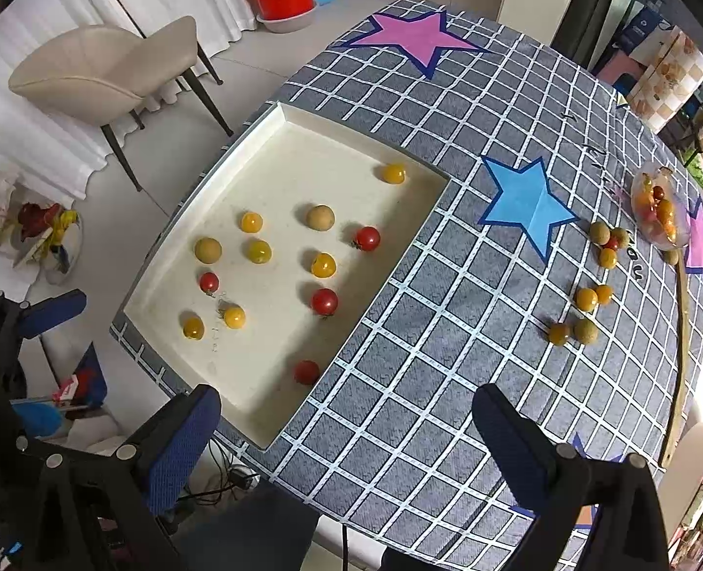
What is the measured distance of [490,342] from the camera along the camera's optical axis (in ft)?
0.82

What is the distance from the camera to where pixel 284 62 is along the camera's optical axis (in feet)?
3.48

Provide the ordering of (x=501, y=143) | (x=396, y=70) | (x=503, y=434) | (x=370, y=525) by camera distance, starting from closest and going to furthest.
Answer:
1. (x=503, y=434)
2. (x=370, y=525)
3. (x=501, y=143)
4. (x=396, y=70)

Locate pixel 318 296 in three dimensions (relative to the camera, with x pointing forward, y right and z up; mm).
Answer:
(247, -27, -9)

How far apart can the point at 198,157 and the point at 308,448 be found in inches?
44.24

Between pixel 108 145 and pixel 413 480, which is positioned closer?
pixel 413 480

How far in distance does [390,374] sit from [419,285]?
83mm

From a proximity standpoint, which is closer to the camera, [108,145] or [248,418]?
[248,418]

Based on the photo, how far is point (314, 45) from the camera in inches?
42.47

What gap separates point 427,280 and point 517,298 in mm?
91

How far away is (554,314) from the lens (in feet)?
0.82

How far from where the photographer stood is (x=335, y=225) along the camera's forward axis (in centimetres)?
27.9

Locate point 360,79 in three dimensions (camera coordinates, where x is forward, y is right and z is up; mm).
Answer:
(325, 13, 268)

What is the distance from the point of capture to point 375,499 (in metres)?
0.23

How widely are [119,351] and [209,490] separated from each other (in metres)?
0.59

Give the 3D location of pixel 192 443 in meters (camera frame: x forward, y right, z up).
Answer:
(0.075, -0.050, -0.049)

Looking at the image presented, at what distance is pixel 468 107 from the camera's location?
12.04 inches

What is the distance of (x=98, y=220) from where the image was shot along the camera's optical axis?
0.97 meters

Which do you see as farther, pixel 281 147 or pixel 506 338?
pixel 281 147

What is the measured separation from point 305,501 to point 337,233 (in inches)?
10.06

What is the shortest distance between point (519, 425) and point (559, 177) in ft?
1.10

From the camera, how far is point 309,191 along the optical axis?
0.29 metres

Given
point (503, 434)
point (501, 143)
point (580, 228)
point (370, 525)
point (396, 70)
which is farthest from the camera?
point (396, 70)
